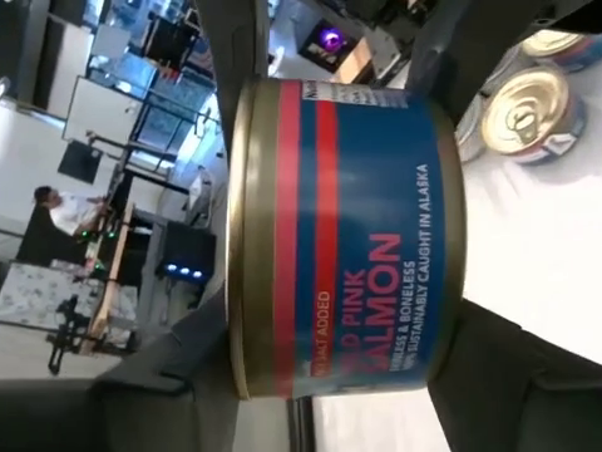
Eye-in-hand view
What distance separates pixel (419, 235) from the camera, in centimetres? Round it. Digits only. 8
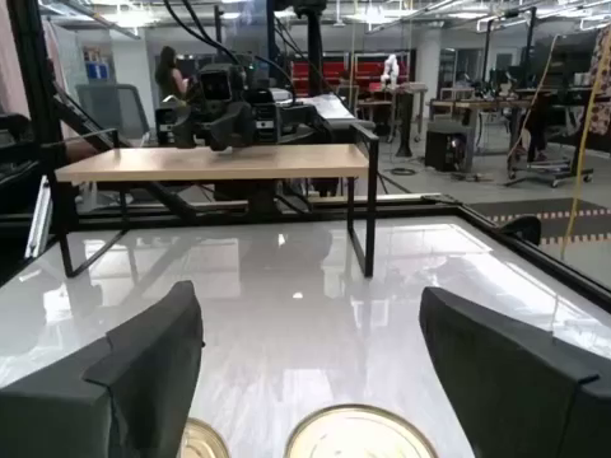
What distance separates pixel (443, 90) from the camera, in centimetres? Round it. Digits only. 411
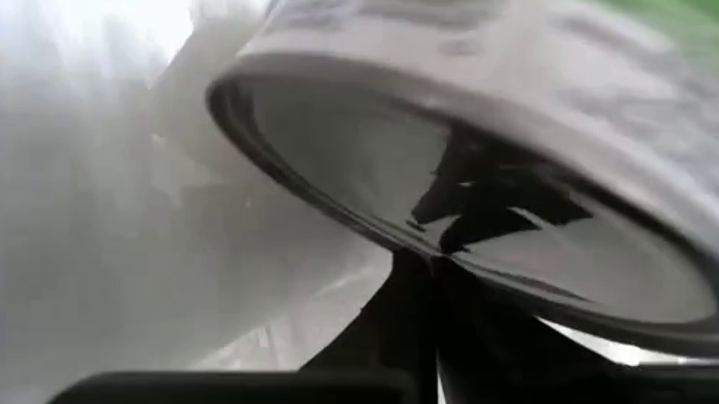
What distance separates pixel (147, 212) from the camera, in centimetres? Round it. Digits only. 9
